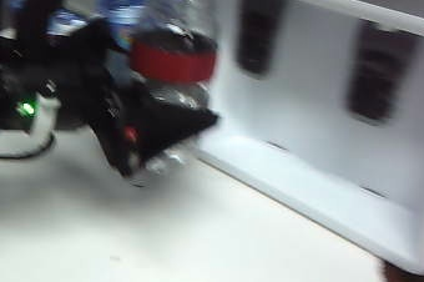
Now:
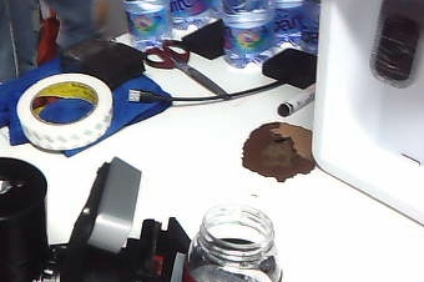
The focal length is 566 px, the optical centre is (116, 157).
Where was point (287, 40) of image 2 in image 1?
hidden
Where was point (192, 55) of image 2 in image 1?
hidden
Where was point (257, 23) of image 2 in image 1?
[137, 19]
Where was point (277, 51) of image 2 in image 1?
hidden
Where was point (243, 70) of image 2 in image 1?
hidden
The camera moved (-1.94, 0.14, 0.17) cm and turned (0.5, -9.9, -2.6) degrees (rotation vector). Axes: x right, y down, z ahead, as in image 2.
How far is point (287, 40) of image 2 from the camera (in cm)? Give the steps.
Same point in image 1: hidden, so can't triangulate
Depth ≈ 79.1 cm
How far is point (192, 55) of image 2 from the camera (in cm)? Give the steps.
Same point in image 1: hidden, so can't triangulate
Depth ≈ 83.1 cm
